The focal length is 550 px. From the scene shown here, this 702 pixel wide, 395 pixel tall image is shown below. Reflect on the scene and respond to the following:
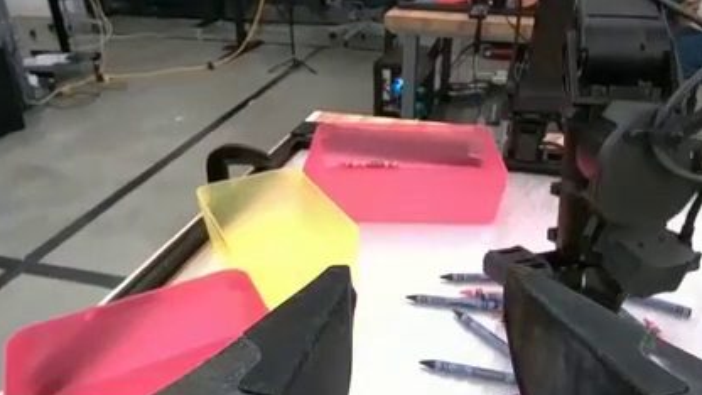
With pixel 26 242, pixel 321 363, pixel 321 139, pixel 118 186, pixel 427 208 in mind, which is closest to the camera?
pixel 321 363

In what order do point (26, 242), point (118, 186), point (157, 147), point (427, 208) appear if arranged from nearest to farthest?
point (427, 208), point (26, 242), point (118, 186), point (157, 147)

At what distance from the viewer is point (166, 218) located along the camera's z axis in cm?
225.6

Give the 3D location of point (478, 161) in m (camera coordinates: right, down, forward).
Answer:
(0.189, -0.054, 0.799)

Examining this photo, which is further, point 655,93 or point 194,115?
point 194,115

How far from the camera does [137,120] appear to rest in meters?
3.233

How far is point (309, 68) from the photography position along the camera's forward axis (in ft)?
13.610

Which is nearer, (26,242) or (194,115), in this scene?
(26,242)

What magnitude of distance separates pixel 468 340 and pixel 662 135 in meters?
0.256

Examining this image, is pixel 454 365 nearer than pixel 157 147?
Yes

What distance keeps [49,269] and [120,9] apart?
381.5 cm

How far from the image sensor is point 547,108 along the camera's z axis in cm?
74.2

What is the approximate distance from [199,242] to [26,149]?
2686 millimetres

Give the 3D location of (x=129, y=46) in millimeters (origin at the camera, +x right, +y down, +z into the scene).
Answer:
(-1820, -1244, 4574)

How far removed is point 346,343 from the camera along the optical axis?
0.093m

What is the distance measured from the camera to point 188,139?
9.756ft

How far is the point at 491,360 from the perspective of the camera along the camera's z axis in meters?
0.488

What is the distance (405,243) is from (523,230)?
0.155 m

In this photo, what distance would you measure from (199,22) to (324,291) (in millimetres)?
5402

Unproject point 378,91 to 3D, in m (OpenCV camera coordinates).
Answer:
(0.153, -0.567, 2.940)

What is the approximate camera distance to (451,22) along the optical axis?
6.675ft

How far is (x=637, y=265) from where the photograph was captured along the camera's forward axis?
39.4cm

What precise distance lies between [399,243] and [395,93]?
225.5 cm
